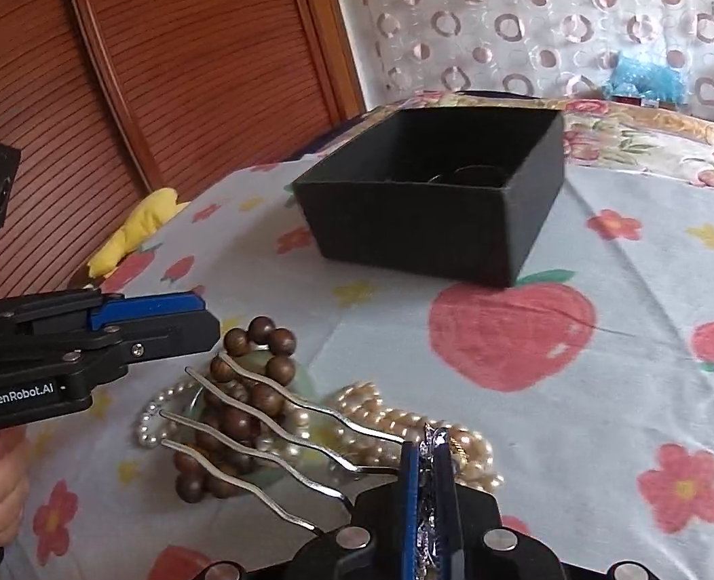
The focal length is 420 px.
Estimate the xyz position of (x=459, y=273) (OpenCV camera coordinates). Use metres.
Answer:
(0.052, -0.009, 0.211)

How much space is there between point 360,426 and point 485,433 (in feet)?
0.158

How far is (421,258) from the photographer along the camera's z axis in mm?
220

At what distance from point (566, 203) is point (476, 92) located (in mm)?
1349

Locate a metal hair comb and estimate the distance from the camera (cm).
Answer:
[271, 452], 15.4 cm

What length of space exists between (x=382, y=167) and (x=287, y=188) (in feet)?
0.437

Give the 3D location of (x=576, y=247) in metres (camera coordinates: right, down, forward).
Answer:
(0.121, -0.027, 0.211)

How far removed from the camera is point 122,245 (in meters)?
0.635

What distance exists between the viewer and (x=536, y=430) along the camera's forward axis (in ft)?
0.456

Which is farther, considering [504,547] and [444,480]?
[444,480]

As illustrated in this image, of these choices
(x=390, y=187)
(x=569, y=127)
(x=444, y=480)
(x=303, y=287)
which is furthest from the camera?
(x=569, y=127)

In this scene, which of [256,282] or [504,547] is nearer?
[504,547]

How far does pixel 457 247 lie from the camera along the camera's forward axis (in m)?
0.200

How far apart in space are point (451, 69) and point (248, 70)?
4.220 ft

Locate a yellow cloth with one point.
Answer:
(133, 235)

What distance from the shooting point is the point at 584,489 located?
115 millimetres

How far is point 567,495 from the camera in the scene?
116mm

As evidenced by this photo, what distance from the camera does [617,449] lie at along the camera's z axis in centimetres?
12.1

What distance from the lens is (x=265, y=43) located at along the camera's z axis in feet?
3.517
